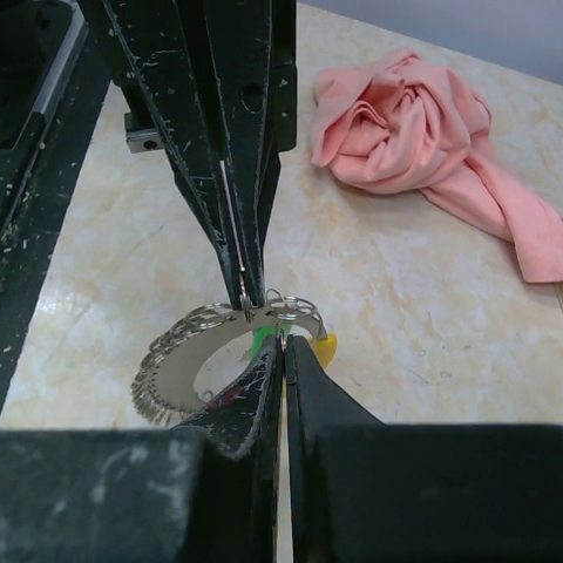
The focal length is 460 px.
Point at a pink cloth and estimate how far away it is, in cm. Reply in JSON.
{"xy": [400, 123], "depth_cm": 40.5}
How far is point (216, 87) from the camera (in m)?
0.153
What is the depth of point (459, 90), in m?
0.453
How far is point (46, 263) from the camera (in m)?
0.339
